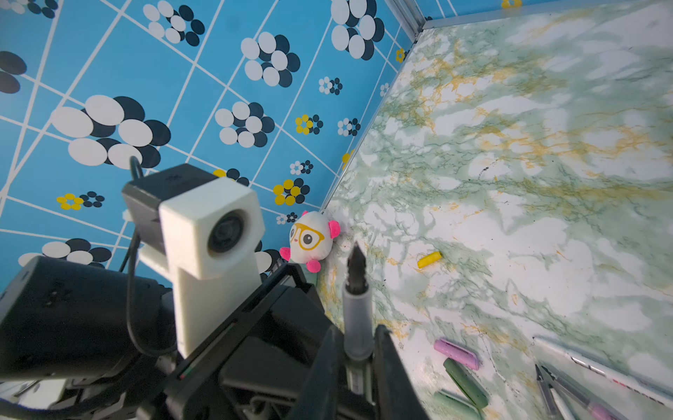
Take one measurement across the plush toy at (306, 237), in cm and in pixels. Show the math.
Actual size ≈ 9.9 cm
Opposite edges: (290, 229), (330, 250)
Apparent size = √((330 − 290)² + (250 − 229)²) = 45 px
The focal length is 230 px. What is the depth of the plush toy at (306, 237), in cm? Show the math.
Distance = focal length × actual size ÷ apparent size = 230 × 9.9 ÷ 45 = 50.6 cm
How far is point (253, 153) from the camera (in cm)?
54.0
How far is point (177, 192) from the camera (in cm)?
9.5
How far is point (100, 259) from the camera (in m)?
0.470
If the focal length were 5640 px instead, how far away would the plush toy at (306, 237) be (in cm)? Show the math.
Distance = focal length × actual size ÷ apparent size = 5640 × 9.9 ÷ 45 = 1240.8 cm
